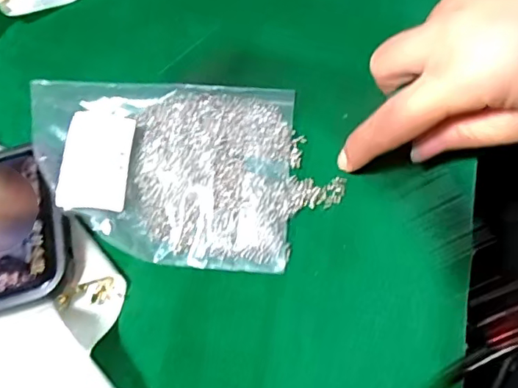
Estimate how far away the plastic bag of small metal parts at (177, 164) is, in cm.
26.8
